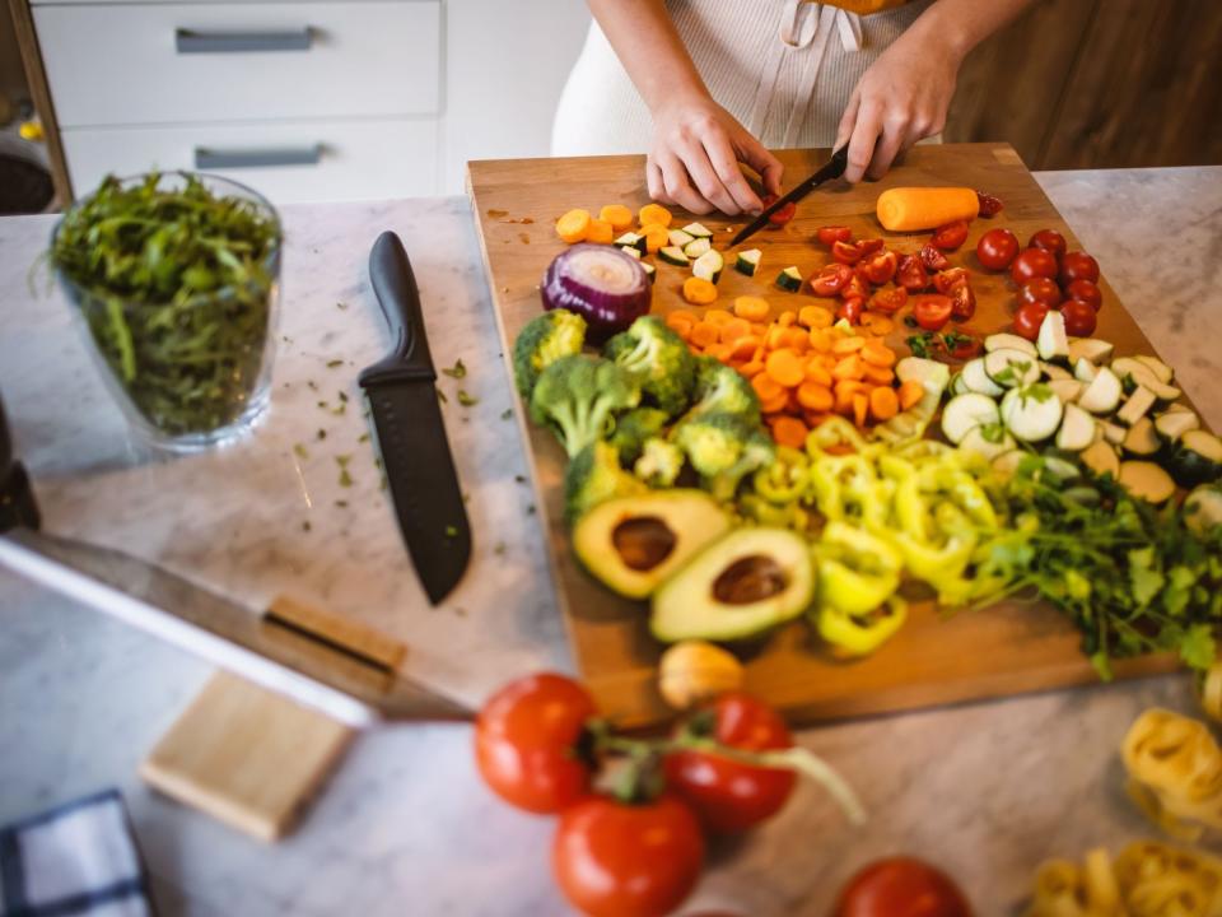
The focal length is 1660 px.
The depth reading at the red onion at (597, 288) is 1.156 m.
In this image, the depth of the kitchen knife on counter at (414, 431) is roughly 1.103 m.
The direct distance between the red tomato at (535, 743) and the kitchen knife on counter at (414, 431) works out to 0.284 m.
